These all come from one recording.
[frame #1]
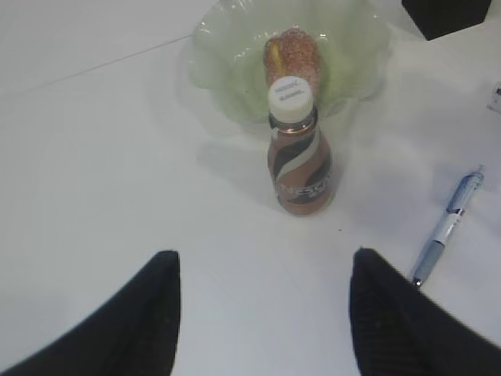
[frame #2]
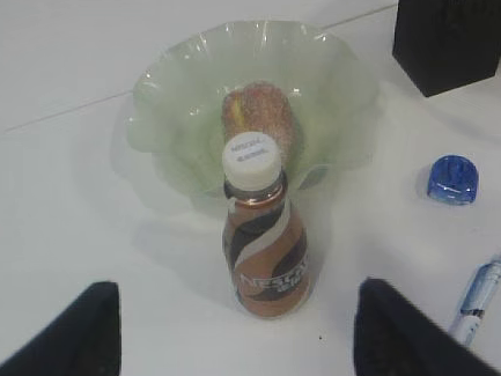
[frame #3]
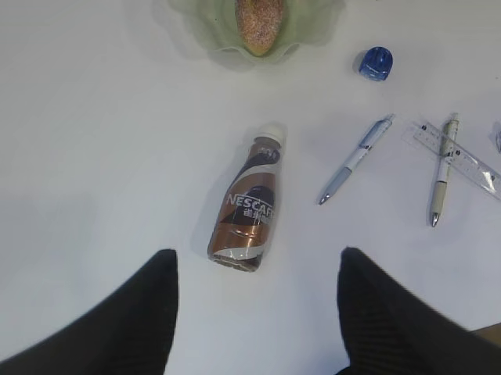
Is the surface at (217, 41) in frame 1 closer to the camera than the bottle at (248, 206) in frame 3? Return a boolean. false
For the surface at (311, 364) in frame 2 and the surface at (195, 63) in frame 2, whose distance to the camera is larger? the surface at (195, 63) in frame 2
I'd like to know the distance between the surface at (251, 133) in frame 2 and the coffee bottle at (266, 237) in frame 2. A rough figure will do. 7 cm
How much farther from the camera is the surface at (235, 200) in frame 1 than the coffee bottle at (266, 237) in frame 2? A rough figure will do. 12 cm
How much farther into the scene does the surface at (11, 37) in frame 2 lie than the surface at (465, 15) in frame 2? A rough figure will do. 20 cm
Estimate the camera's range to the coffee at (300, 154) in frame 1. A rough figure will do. 36 cm
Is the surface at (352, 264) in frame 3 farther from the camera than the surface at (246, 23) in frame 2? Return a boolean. false
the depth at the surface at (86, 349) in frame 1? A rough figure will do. 8 cm
